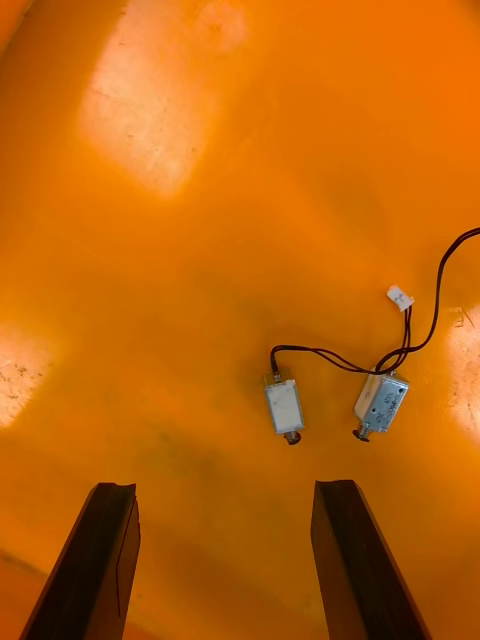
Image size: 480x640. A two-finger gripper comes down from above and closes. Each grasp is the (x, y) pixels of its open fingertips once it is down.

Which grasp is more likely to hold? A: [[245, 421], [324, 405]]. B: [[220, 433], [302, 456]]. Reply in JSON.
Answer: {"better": "A", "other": "slips"}

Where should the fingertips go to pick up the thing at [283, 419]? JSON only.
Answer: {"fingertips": [[240, 416], [328, 392]]}

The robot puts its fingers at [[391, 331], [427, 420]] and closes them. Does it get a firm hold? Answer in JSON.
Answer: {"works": false, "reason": "slips"}

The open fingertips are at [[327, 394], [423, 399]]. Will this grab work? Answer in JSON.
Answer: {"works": true}

